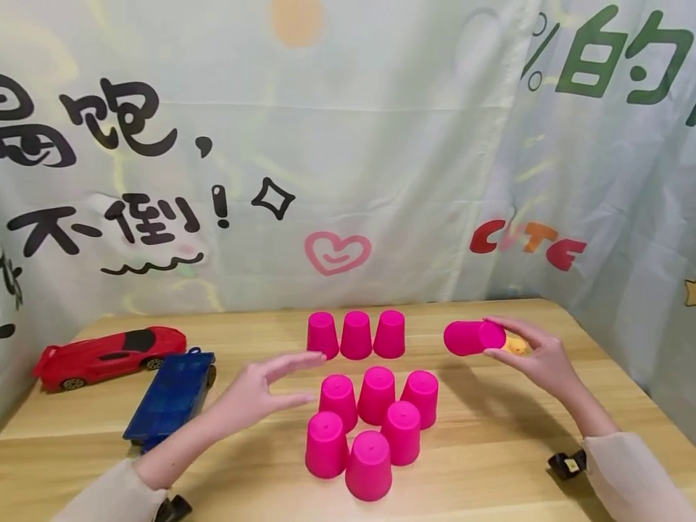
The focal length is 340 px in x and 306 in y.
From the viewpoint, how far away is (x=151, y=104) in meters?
0.456

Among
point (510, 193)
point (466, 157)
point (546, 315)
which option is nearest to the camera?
point (466, 157)

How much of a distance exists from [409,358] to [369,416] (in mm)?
153

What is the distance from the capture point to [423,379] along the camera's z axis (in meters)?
0.469

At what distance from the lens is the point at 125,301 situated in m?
0.694

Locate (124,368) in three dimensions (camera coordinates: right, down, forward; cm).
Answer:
(-37.0, 19.7, 58.2)

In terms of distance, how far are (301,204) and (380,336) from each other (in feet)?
0.955

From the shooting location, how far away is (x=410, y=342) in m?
0.642

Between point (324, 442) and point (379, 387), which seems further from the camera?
point (379, 387)

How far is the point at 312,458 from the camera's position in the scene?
431mm

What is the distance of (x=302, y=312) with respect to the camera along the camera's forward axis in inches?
29.25

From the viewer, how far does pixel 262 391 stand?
384 mm

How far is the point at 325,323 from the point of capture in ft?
1.934

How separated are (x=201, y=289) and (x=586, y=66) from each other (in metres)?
0.768

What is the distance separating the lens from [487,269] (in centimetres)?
70.0

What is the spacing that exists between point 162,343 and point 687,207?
0.837m

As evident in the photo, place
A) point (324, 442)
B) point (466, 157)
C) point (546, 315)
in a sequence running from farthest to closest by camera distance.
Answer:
point (546, 315) → point (466, 157) → point (324, 442)

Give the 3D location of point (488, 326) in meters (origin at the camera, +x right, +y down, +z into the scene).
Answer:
(0.193, 0.099, 0.459)

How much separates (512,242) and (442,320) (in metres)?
0.228

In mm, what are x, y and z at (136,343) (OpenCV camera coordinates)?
(-359, 156, 595)

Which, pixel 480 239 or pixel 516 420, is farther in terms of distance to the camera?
pixel 480 239

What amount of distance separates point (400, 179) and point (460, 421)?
422mm

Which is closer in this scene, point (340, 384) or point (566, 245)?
point (340, 384)
